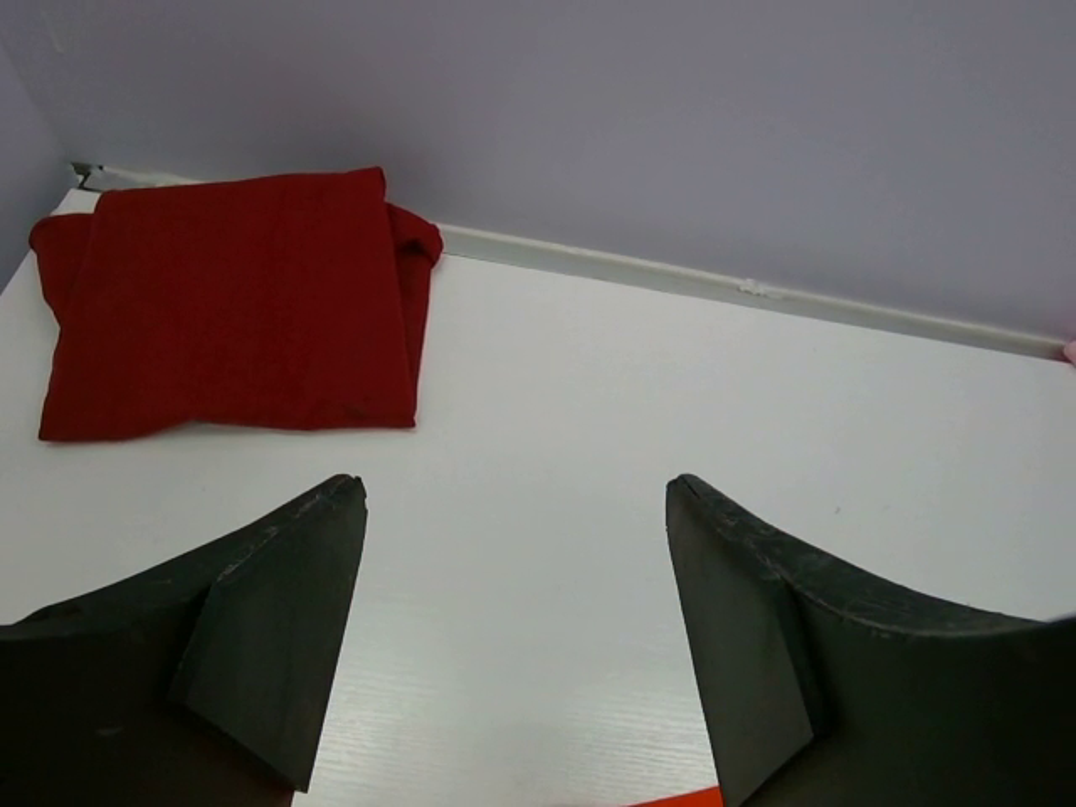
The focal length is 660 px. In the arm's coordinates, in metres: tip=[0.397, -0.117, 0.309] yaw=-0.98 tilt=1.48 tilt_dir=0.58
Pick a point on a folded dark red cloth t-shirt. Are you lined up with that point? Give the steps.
Folded dark red cloth t-shirt: pixel (234, 305)
Spot straight below the gripper: (446, 710)
Gap right in the picture ≈ -0.173 m
Gap up in the picture ≈ 0.255 m
Picture right, in the arm's axes = (cos(yaw), sin(yaw)) = (cos(-0.98), sin(-0.98)) = (0.557, -0.830)
Picture up, in the arm's axes = (-sin(yaw), cos(yaw)) = (0.830, 0.557)
Move = gap right × picture right + gap up × picture up = -0.173 × (0.557, -0.830) + 0.255 × (0.830, 0.557) = (0.115, 0.286) m
New position = tip + move = (0.397, -0.117) + (0.115, 0.286) = (0.512, 0.169) m
Length of the move = √(0.115² + 0.286²) = 0.308 m
Lined up (within 0.02 m)? 0.308 ≥ 0.02, so no
